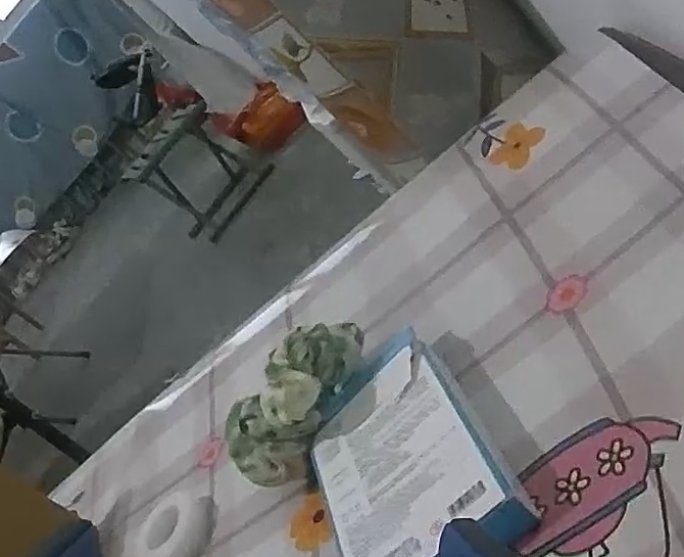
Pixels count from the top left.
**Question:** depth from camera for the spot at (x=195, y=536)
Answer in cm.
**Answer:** 37.9 centimetres

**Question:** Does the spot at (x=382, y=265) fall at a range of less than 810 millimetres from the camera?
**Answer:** Yes

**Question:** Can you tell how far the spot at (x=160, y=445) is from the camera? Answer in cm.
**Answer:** 49.4 centimetres

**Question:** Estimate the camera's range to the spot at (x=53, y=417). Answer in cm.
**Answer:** 219.3 centimetres

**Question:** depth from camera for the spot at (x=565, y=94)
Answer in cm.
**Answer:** 39.7 centimetres

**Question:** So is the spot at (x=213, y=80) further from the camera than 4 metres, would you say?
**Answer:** No

